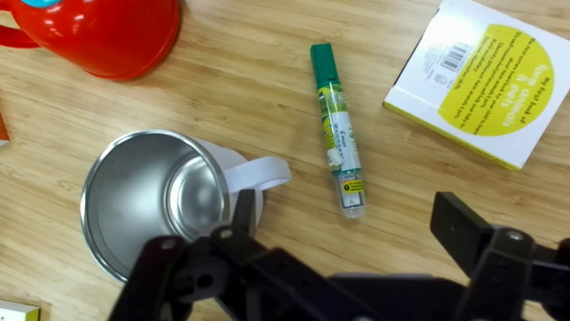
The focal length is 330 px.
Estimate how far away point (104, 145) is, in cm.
29.8
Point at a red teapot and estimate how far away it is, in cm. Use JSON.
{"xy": [111, 34], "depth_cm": 24.0}
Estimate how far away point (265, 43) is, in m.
0.275
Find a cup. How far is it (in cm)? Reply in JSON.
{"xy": [165, 182], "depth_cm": 27.0}
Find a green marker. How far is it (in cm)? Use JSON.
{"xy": [343, 159], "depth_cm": 23.8}
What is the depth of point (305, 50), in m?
0.268
